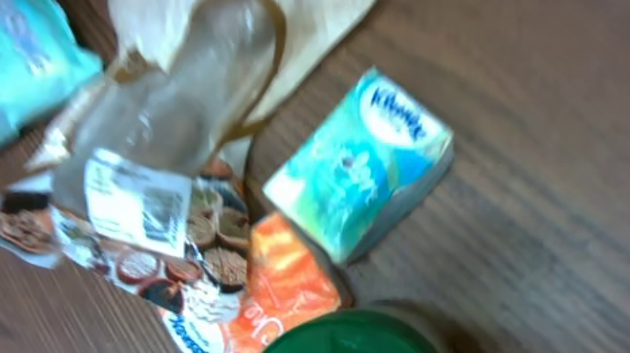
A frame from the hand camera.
If each object's y is its pixel distance from the top edge of the image, which is nearer zero, the packet at (371, 162) or the teal wipes pack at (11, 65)?
The teal wipes pack
If the packet at (371, 162) started tipping sideways toward the teal wipes pack, which side of the packet at (371, 162), right or left as the camera sees it, would need a brace?
Left
With pixel rows counted downward from the top edge, which has the larger row number, the packet at (371, 162) or the teal wipes pack?
The packet
After rotating the frame by 180°, which direction from the packet at (371, 162), left or right, would you look to find the teal wipes pack?
Right
